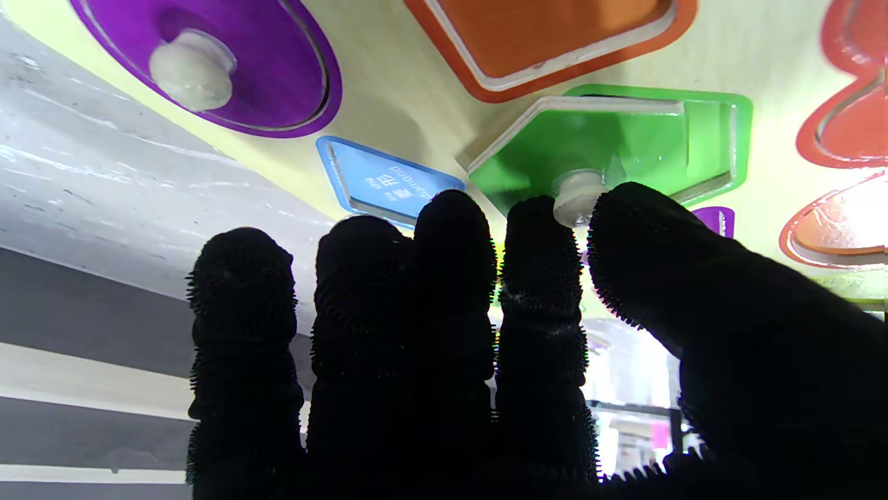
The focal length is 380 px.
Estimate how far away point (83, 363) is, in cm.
32.2
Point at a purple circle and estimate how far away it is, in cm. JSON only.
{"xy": [285, 101], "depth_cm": 8.6}
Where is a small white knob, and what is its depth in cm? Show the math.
Location: (192, 63)
Edges: (170, 97), (222, 44)
Size in the image = √((222 - 170)² + (97 - 44)²) = 74 px
Physical size ≈ 1.4 cm
Distance = focal length · physical size / size in the image = 380 · 1.4 / 74 = 7.2 cm
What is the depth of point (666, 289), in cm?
6.8
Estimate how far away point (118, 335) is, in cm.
34.2
